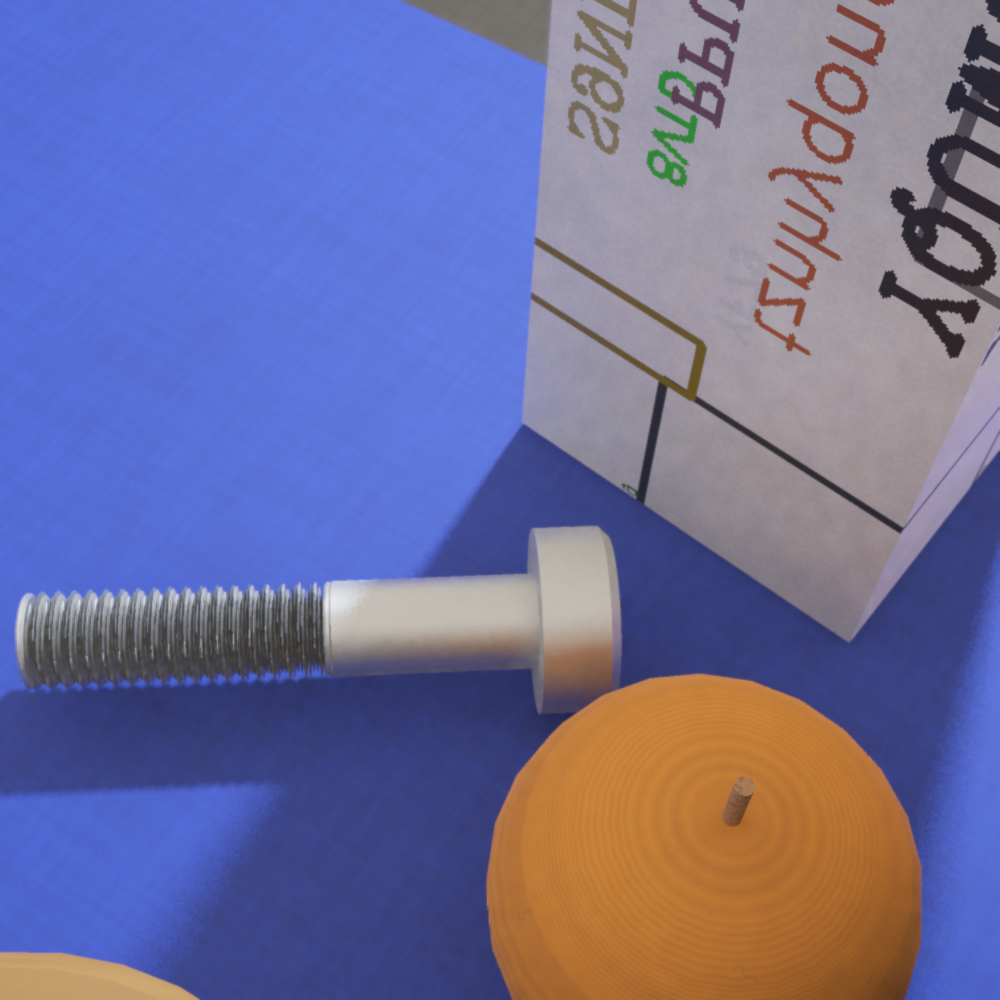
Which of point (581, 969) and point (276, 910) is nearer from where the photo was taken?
point (581, 969)

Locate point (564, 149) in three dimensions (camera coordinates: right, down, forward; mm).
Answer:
(10, -52, 233)

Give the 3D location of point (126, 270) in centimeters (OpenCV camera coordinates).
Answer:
(-7.5, -4.6, 31.5)

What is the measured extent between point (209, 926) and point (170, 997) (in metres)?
0.105

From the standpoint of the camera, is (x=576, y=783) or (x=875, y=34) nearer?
(x=875, y=34)

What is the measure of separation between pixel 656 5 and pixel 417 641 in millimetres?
104

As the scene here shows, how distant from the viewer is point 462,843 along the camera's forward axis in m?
0.252

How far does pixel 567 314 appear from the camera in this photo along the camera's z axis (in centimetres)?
26.2

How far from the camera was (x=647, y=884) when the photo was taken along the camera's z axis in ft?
0.637

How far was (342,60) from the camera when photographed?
0.349 m

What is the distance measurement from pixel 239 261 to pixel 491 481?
0.073 metres

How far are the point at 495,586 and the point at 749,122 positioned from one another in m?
0.086

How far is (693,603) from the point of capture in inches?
10.92

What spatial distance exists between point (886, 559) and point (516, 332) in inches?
3.69

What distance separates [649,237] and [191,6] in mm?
171

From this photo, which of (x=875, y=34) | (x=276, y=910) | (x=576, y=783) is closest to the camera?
(x=875, y=34)

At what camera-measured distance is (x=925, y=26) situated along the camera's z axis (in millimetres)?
176

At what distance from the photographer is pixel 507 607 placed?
0.819 feet

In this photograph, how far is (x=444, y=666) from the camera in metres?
0.252

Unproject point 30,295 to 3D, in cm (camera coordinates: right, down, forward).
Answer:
(-9.3, -4.1, 31.0)

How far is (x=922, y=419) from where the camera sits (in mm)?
221

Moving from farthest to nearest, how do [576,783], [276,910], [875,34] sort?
[276,910], [576,783], [875,34]
